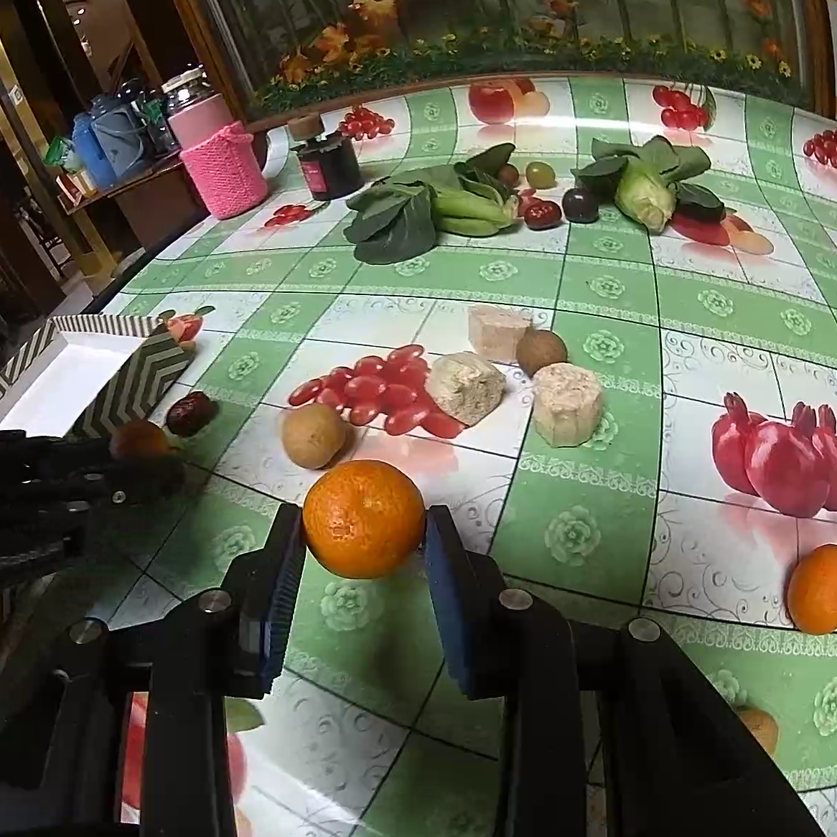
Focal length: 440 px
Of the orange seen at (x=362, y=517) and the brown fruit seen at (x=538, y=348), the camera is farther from the brown fruit.
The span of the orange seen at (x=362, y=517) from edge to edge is 3.1 cm.
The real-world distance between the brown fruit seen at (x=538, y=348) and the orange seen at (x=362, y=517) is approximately 11.2 cm.
